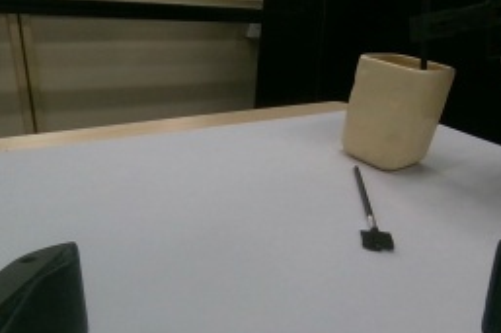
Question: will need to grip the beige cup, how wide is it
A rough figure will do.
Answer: 10 cm.

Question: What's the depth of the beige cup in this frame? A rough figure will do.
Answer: 42 cm.

